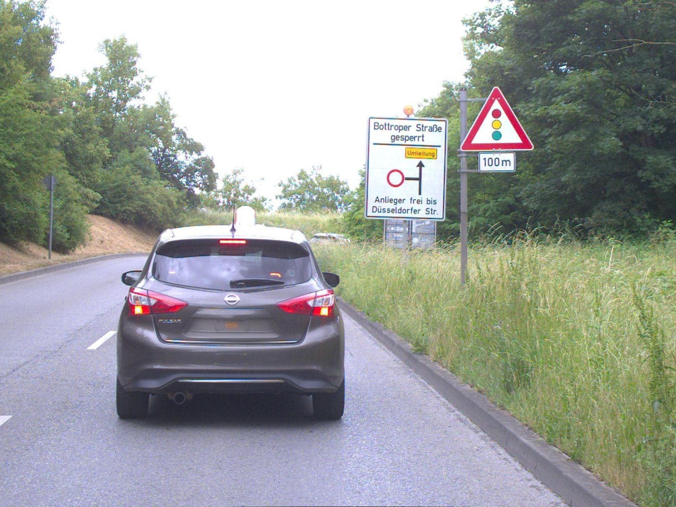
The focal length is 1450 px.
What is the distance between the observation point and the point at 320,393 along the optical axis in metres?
10.7

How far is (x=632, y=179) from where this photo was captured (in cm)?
4206

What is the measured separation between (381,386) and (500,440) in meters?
3.67

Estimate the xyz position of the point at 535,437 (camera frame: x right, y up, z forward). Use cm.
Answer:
(132, -122, 969)

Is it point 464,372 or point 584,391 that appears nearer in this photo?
point 584,391

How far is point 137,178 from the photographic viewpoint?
77414 millimetres

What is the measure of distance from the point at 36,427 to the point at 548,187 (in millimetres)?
27782

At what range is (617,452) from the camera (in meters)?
7.96

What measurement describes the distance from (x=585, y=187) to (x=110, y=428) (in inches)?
1087

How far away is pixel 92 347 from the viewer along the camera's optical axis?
1808 centimetres

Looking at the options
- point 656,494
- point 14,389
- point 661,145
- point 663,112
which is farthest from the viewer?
point 661,145

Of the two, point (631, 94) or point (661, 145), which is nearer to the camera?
point (661, 145)

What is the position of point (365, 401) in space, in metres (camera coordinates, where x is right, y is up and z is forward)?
(0.24, -1.31, 12.88)

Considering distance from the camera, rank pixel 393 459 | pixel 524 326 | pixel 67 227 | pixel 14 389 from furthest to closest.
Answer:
1. pixel 67 227
2. pixel 14 389
3. pixel 524 326
4. pixel 393 459

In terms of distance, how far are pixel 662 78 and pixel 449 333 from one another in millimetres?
21893

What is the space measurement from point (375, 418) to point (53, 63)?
34.4 meters

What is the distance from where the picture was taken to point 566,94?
119 feet

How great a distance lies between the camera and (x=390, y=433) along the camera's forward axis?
10857mm

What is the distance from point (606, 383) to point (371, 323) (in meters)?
14.0

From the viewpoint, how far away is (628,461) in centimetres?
779

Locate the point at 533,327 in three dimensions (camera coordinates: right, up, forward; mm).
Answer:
(1584, -592, 11717)

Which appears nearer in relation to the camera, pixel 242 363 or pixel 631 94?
pixel 242 363

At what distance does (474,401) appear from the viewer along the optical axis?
39.2 ft
